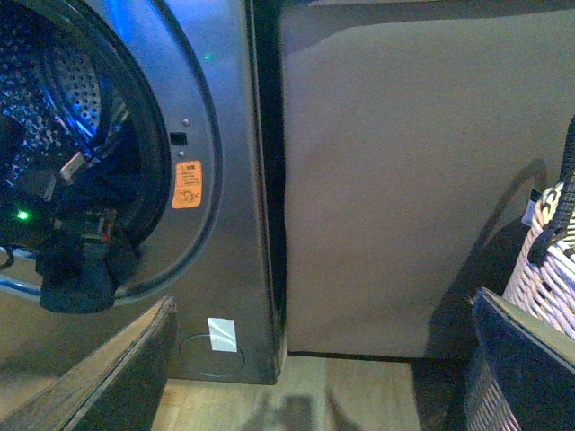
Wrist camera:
Operator: what is distance of the tall beige panel seen at 404,180 to the camera
(in centimetres)
Robot: 42.3cm
Operator: Estimate the true distance between the tall beige panel seen at 404,180 and the woven grey-white basket seen at 548,270. (in centimetres)
Robot: 17.5cm
Operator: Estimate the real-world distance between the spot at 331,62 and the washing machine seen at 229,225. (in centimetres)
Robot: 22.6cm
Operator: Between the spot at 225,49 and the spot at 544,280, what's the distance in centimetres?
Robot: 35.4cm
Operator: depth of the washing machine seen at 229,225
(in centimetres)
Robot: 45.8cm
Operator: How far from the camera would you say the woven grey-white basket seen at 548,270 is in centimetres?
Robot: 29.6cm
Operator: Could you work out the distance between the spot at 479,128 and the spot at 155,121 in centimetres?
Robot: 35.4cm
